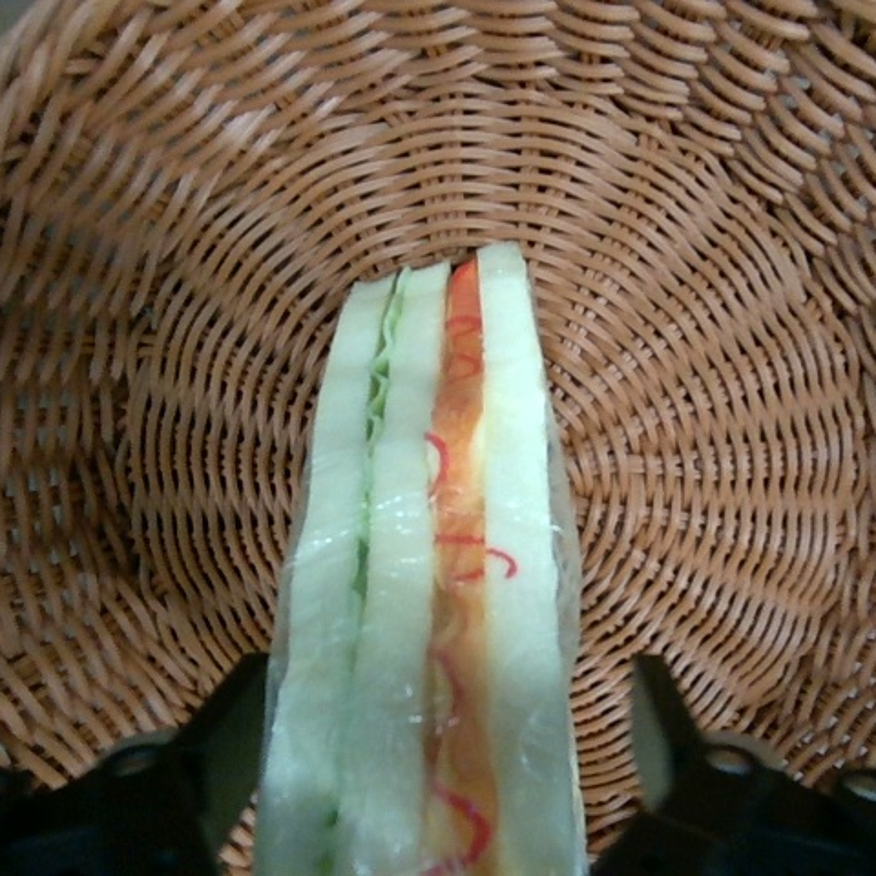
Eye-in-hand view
Prompt: Would moving the sandwich located at (424,601) a bit to the left, as the camera sees it, bring it sideways closer to the basket weave located at (800,418)?
Response: no

Prompt: Suppose the image is rotated so its left edge becomes the top edge. Would the basket weave located at (800,418) be above or below the sandwich located at (424,601)?
Response: below

